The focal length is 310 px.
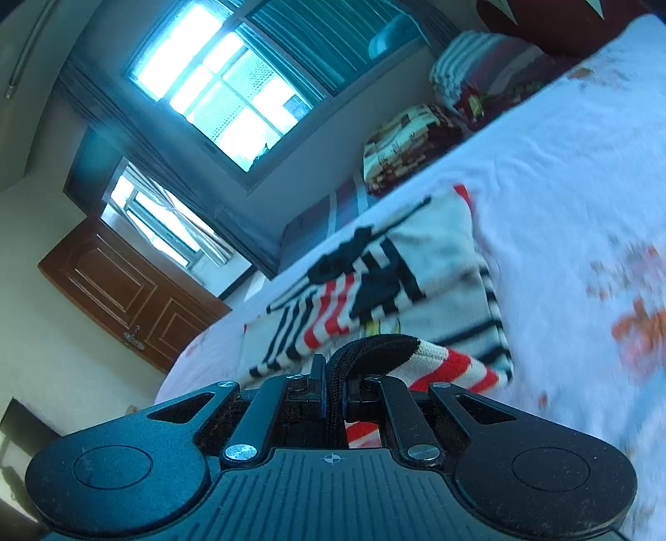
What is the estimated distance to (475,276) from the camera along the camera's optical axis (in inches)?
11.67

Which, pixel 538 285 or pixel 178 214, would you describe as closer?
pixel 538 285

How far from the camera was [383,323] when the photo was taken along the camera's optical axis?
0.367m

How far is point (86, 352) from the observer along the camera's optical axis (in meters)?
1.673

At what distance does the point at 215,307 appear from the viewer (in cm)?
270.3

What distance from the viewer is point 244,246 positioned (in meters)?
2.106

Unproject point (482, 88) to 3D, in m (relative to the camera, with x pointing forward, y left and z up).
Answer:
(1.003, -0.632, 0.845)

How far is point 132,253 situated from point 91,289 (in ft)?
1.777

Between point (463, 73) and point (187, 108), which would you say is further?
point (187, 108)

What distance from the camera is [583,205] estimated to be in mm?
242

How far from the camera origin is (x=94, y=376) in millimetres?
1643

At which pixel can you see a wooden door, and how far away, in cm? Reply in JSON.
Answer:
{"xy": [124, 291], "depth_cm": 209.2}

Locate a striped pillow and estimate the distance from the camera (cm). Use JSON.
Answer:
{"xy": [485, 62], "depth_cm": 93.5}

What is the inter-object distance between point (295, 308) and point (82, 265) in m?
2.329

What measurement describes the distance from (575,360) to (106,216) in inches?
122.98

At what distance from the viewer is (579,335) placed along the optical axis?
0.185m

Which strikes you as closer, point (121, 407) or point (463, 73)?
point (463, 73)

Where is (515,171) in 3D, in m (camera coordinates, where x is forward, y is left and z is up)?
(0.361, -0.258, 0.164)

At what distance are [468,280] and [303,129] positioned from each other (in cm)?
182.3
